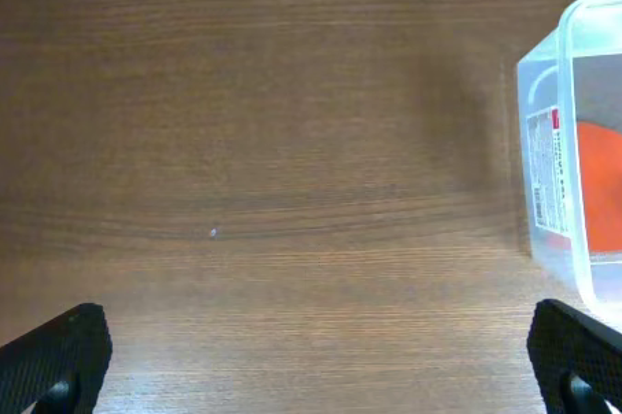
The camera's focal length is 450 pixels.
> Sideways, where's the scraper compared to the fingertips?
21.5cm to the right
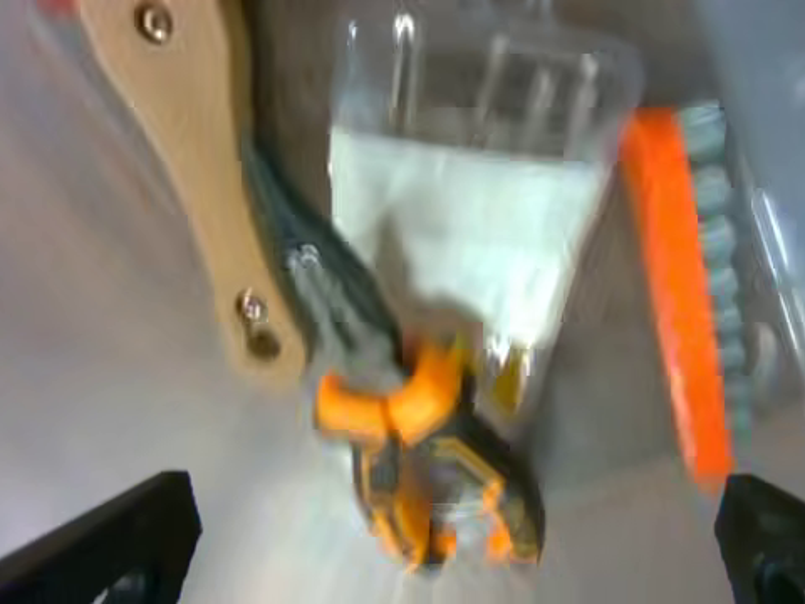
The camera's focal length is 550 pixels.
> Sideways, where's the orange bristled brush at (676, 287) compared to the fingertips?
6.3cm to the right
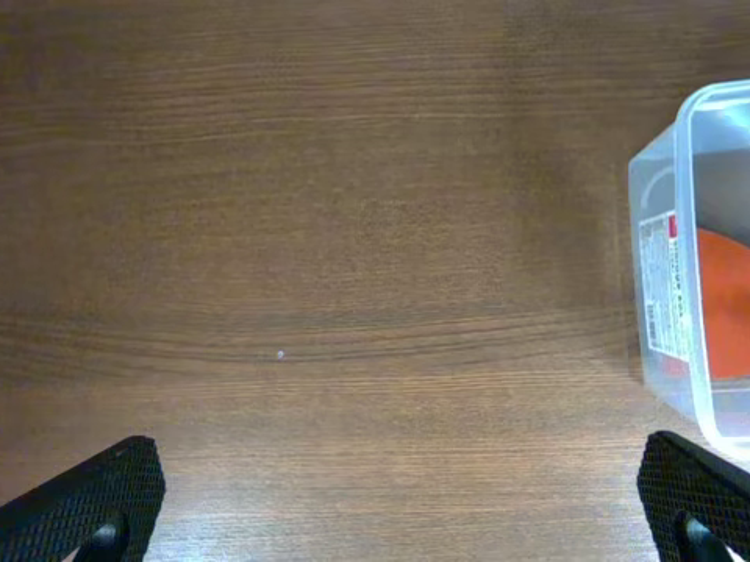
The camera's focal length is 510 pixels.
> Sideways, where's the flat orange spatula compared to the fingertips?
21.7cm to the right
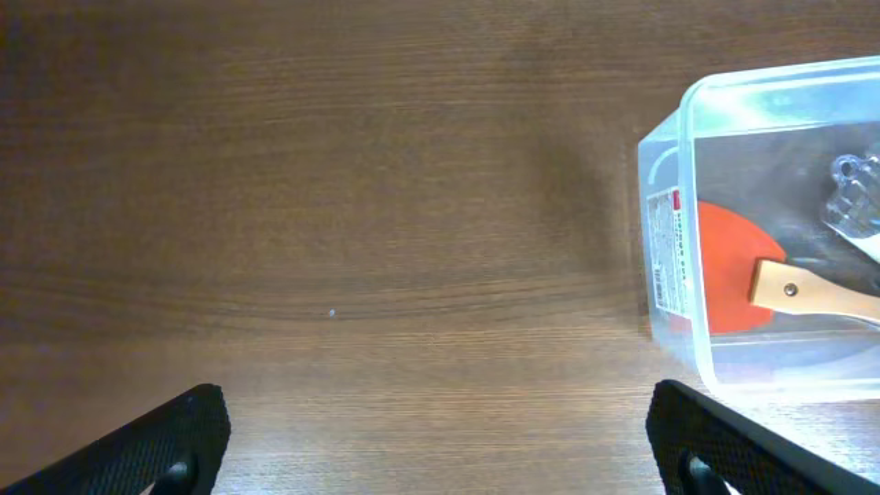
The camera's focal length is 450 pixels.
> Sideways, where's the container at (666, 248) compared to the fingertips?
14.6cm to the right
